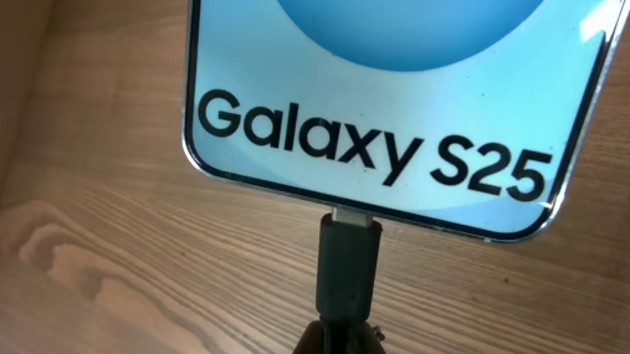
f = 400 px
Prompt: Find the depth of point (286, 333).
(A) 8 inches
(B) 15 inches
Response: (B)

Prompt: How far back from the lens is point (344, 292) (inches)?
Response: 3 inches.

Prompt: How do point (111, 75) and point (348, 102) compare, which is closer to the camera?
(A) point (348, 102)
(B) point (111, 75)
Response: (A)

Prompt: Please determine how far apart point (348, 102) and point (286, 333) are.
(A) 5 inches
(B) 14 inches
(C) 3 inches
(D) 8 inches
Response: (B)

Prompt: I'm checking: point (569, 205) further than 5 inches from the camera?
(A) No
(B) Yes
Response: (B)

Prompt: Depth to point (153, 217), please.
(A) 3 inches
(B) 11 inches
(C) 6 inches
(D) 20 inches
Response: (D)

Prompt: Depth reading at point (102, 67)?
(A) 57 inches
(B) 38 inches
(C) 25 inches
(D) 87 inches
Response: (C)

Prompt: How long would a straight line from point (153, 217) to point (111, 75) be?
(A) 21 inches
(B) 10 inches
(C) 45 inches
Response: (B)

